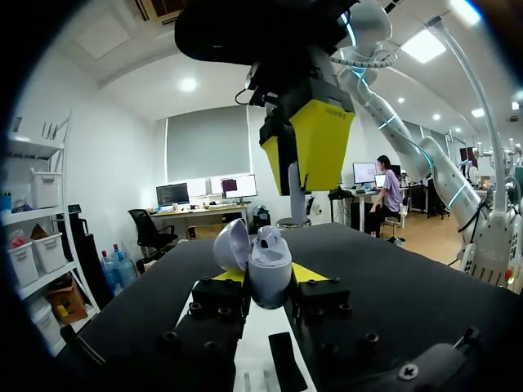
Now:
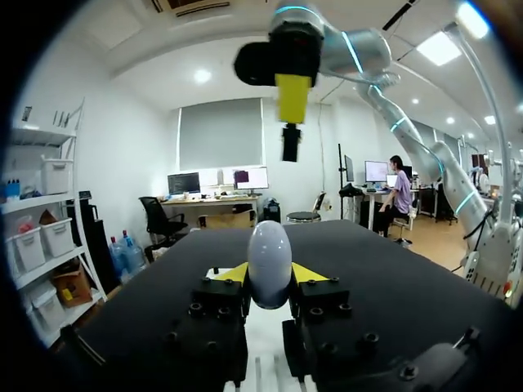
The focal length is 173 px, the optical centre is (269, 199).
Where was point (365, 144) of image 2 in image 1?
[352, 146]
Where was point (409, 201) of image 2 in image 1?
[400, 199]
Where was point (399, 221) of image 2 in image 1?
[390, 220]
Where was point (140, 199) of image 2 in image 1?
[130, 212]
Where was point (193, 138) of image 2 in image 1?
[180, 148]
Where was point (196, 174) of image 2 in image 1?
[184, 184]
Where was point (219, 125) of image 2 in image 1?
[205, 134]
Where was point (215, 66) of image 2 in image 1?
[201, 74]
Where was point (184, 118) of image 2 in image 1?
[170, 129]
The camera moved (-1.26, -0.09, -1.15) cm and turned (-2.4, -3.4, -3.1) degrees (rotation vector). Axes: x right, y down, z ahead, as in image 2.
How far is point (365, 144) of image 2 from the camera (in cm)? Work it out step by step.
Same point in image 1: (352, 146)
Lens distortion: too large to triangulate
Depth: about 276.2 cm
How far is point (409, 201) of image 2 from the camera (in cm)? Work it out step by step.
Same point in image 1: (400, 199)
Lens distortion: too large to triangulate
Depth: about 169.6 cm
